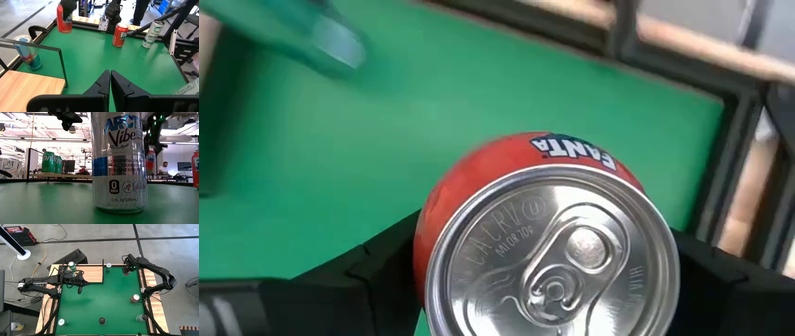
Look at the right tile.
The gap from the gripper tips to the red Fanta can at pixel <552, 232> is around 5 cm.
